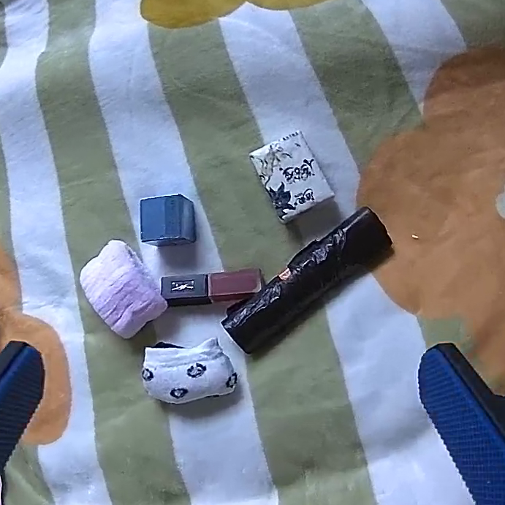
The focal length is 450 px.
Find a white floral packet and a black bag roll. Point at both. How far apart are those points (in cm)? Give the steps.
White floral packet: pixel (292, 175), depth ≈ 34.0 cm
Black bag roll: pixel (308, 281), depth ≈ 32.1 cm
Offset across the image ≈ 7.9 cm
Depth offset = 34.0 - 32.1 = 1.9 cm
Total distance = √(offset across the image² + depth offset²) = √(7.9² + 1.9²) = 8.1 cm
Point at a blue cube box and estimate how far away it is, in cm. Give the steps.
Location: (167, 221)
Edge pixels: (140, 223), (195, 218)
Span in pixels = √((195 - 140)² + (223 - 218)²) = 55 px
True span ≈ 4.5 cm
Depth = focal length · true span / span in pixels = 450 · 4.5 / 55 = 36.8 cm
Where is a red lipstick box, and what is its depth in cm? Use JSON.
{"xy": [213, 286], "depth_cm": 34.0}
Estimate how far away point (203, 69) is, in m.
0.38
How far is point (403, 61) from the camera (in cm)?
33.5
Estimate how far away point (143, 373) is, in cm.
31.2
